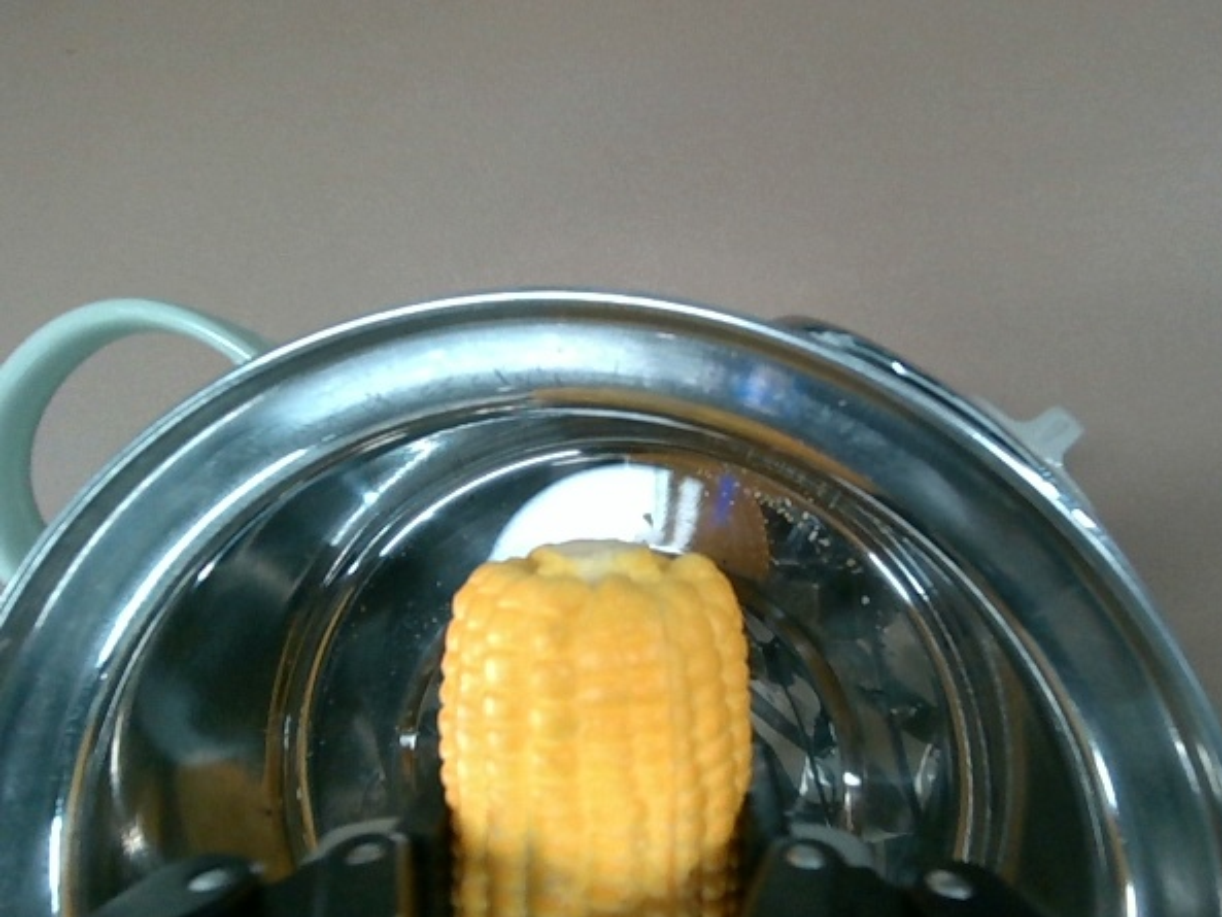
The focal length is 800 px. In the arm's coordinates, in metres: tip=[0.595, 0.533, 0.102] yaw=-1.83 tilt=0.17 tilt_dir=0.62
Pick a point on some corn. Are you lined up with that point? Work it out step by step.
Corn: pixel (594, 703)
Where the gripper would land: (612, 788)
Error right in the picture ≈ 0.005 m, ignoring height (the point only appears left of the landing spot because of the viewpoint)
Error up in the picture ≈ 0.028 m
Picture right, in the arm's axes = (cos(yaw), sin(yaw)) = (cos(-1.83), sin(-1.83)) = (-0.256, -0.967)
Picture up, in the arm's axes = (-sin(yaw), cos(yaw)) = (0.967, -0.256)
Move = error right * picture right + error up * picture up = 0.005 * (-0.256, -0.967) + 0.028 * (0.967, -0.256) = (0.026, -0.012) m
Target = tip + move = (0.595, 0.533) + (0.026, -0.012) = (0.621, 0.521) m
Length of the move = sqrt(0.026^2 + (-0.012)^2) = 0.029 m
Lined up (within 0.02 m)? 0.029 >= 0.02, so no
